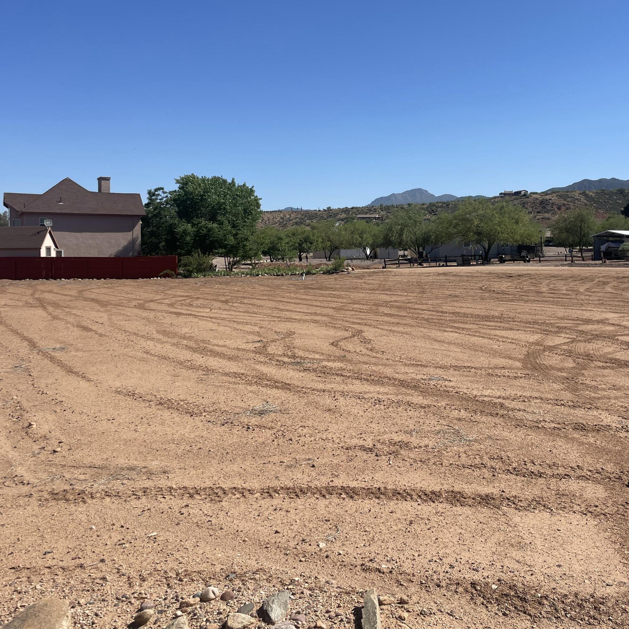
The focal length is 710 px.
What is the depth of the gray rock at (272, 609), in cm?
297.0
